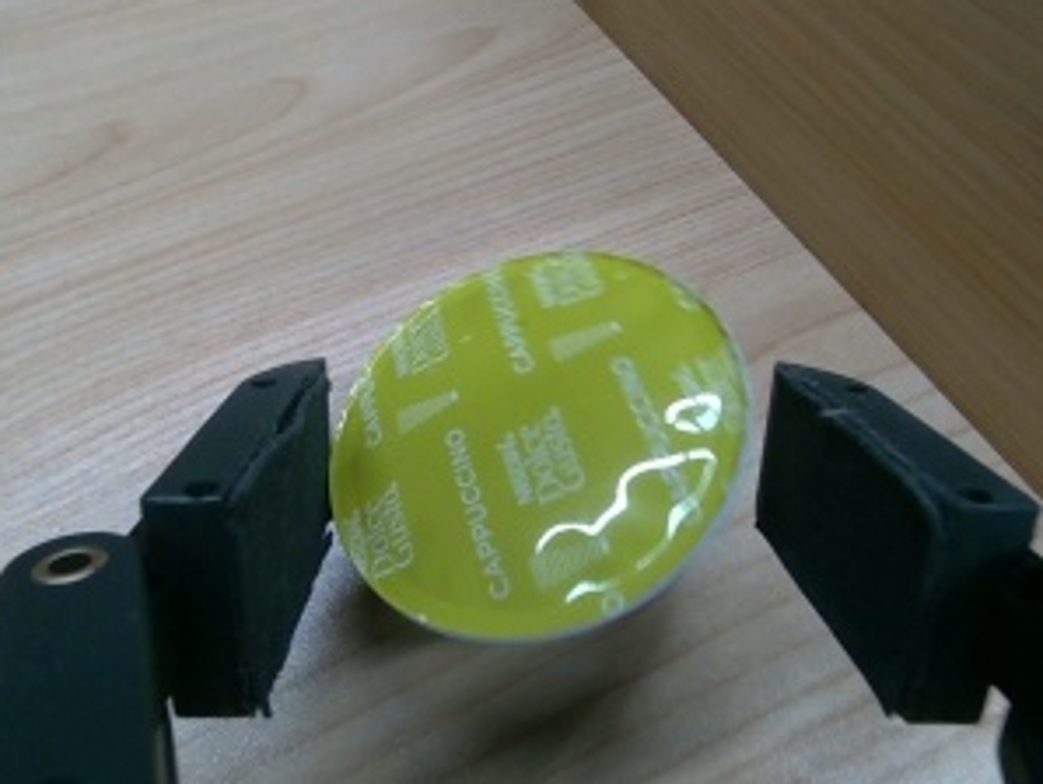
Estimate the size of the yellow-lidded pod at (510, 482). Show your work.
True size ≈ 4.6 cm
Endpoints: (407, 612), (671, 282)
Apparent size = √((671 - 407)² + (612 - 282)²) = 423 px
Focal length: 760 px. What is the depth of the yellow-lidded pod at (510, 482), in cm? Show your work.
Distance = focal length × true size / apparent size = 760 × 4.6 / 423 = 8.3 cm
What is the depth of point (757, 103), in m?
0.16
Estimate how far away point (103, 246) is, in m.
0.15
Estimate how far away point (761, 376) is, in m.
0.14
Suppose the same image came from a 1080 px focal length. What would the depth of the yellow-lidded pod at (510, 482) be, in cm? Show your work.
Distance = focal length × true size / apparent size = 1080 × 4.6 / 423 = 11.7 cm
